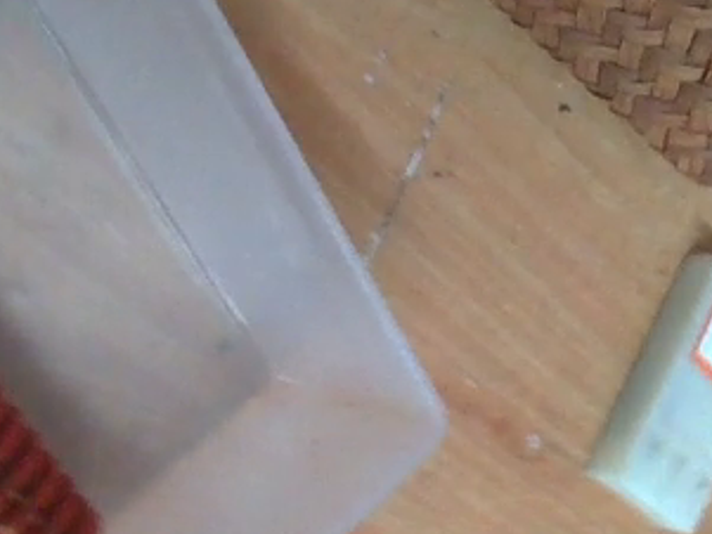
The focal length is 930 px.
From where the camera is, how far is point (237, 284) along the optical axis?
255 mm

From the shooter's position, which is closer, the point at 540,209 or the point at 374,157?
the point at 374,157

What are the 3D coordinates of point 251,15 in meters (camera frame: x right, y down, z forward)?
(-0.030, -0.072, 0.265)

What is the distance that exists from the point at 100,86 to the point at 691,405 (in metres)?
0.24

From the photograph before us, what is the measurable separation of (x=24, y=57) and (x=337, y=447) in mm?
125

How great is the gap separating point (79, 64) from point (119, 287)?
2.31 inches

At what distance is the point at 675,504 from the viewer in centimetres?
34.1

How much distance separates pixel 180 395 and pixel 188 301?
0.087 feet

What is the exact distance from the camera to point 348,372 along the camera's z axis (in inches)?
9.08

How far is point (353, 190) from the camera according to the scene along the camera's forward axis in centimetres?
28.5

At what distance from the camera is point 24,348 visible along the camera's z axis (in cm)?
23.3

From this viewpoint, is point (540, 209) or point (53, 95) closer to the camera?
point (53, 95)

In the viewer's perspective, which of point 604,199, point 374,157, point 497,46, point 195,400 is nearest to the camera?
point 195,400

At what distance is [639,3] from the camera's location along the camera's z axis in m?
0.27

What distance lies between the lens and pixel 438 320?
0.30m

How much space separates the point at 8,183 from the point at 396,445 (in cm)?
11.6

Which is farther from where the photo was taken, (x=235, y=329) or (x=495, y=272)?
(x=495, y=272)

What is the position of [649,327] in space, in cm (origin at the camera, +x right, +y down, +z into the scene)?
(11.2, 2.3, 35.8)

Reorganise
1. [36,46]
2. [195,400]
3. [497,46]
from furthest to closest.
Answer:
1. [497,46]
2. [195,400]
3. [36,46]

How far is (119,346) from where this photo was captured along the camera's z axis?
9.68 inches

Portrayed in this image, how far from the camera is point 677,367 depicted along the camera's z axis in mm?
341

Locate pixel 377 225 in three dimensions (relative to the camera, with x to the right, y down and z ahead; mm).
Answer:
(6, -13, 290)

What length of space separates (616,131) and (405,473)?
187 mm
